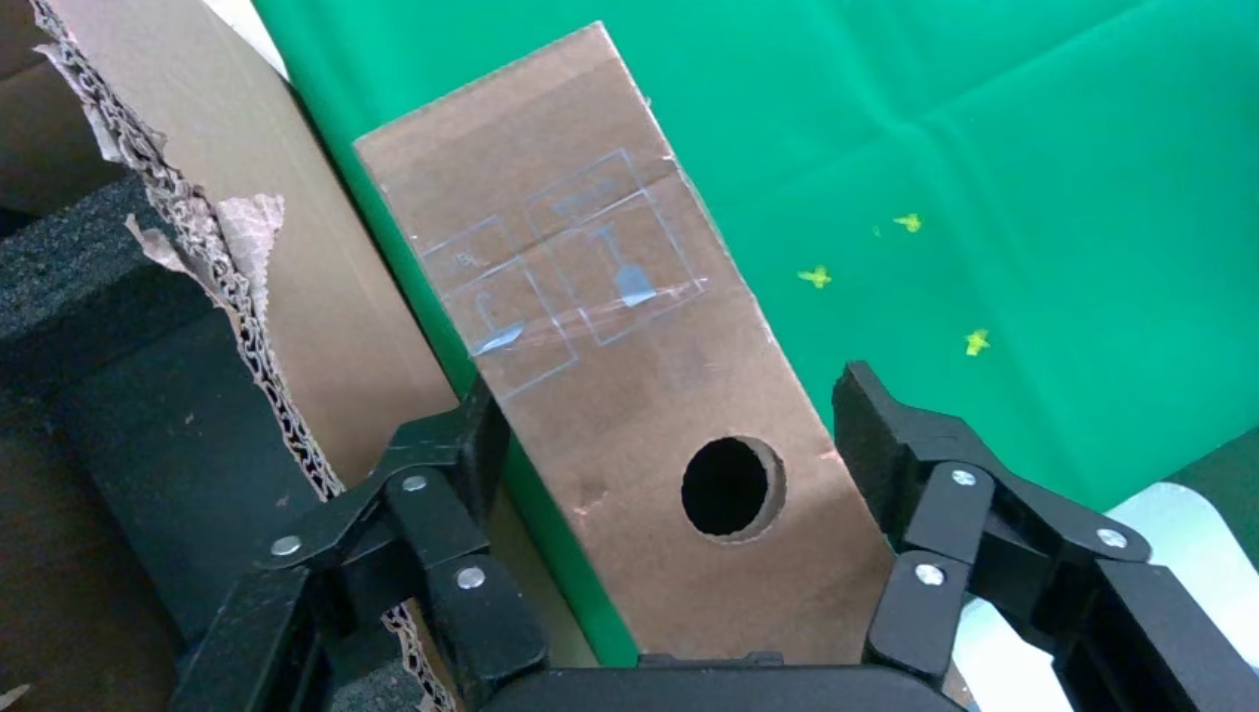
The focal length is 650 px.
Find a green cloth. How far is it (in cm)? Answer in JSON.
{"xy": [1042, 125], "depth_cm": 38.0}
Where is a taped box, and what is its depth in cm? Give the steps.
Location: (530, 178)
Endpoints: (524, 446), (761, 314)
Apparent size = √((761 − 524)² + (446 − 314)²) = 271 px
Physical size ≈ 5.2 cm
Depth = focal length × physical size ÷ apparent size = 650 × 5.2 ÷ 271 = 12.5 cm
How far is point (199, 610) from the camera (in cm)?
39.6
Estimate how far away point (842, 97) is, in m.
0.370
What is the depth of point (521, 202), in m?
0.123
